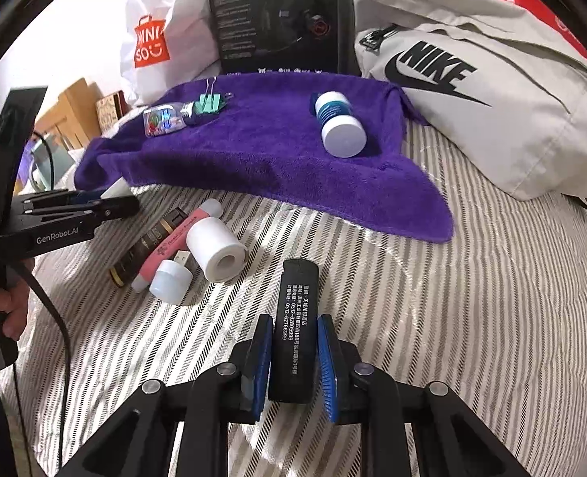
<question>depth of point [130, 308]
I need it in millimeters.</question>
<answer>About 142 millimeters.</answer>
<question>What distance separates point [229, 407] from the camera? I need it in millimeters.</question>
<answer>About 59 millimeters.</answer>
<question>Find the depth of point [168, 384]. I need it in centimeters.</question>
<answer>About 11.0 centimeters.</answer>
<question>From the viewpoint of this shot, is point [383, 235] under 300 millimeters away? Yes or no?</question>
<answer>Yes.</answer>
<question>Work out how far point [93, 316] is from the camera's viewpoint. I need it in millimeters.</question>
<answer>About 138 millimeters.</answer>
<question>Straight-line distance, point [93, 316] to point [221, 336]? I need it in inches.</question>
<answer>About 4.5 inches.</answer>
